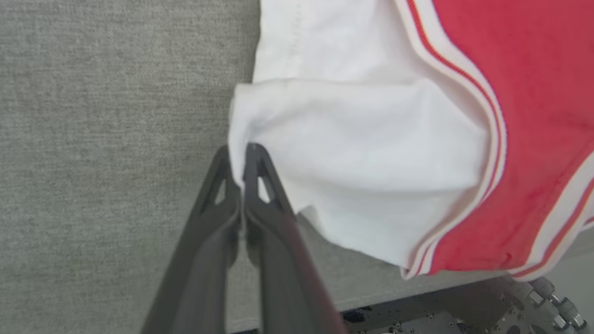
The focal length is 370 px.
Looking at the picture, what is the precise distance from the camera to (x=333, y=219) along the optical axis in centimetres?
15.6

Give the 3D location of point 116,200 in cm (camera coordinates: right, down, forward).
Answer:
(-6.5, 1.2, 12.5)

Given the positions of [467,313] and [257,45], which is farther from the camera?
[467,313]

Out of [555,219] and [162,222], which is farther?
[555,219]

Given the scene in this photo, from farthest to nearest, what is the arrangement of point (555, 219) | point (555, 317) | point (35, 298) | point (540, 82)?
point (555, 317) → point (555, 219) → point (540, 82) → point (35, 298)

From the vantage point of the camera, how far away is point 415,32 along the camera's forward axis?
5.77 inches

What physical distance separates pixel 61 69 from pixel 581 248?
0.319 meters

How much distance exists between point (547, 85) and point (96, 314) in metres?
0.225

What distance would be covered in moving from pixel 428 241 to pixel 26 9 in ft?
0.597

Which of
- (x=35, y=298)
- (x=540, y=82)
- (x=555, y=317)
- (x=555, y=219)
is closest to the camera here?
(x=35, y=298)

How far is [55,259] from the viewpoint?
0.122m

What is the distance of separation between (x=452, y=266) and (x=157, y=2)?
17.7cm

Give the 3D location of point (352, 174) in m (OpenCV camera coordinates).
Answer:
(0.019, 0.002, 0.139)

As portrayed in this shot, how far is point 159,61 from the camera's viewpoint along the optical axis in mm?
119

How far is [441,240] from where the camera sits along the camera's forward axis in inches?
7.30

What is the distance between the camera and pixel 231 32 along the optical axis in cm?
12.7

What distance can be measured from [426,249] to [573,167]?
0.097 m

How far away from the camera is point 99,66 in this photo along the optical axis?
111 mm

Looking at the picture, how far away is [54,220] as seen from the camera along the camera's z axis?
11.8cm

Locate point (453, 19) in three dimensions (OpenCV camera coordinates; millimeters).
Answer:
(64, -61, 159)

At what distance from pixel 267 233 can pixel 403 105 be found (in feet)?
0.286

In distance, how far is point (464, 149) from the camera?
0.162 metres

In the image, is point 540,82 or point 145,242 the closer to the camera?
point 145,242
